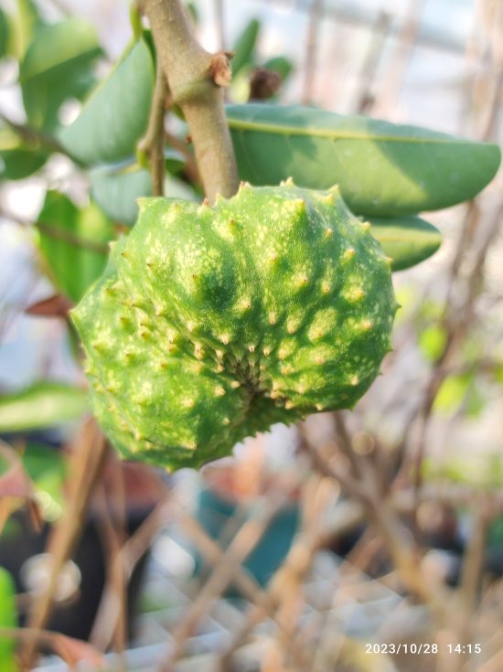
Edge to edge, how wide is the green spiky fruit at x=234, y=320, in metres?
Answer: 0.100 m.
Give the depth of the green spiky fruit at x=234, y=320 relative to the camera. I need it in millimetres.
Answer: 326 mm.
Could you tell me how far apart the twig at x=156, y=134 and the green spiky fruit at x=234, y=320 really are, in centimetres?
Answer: 7.2 cm.
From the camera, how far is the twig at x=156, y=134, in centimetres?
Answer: 35.0 cm.
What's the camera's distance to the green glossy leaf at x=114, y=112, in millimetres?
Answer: 379 mm.
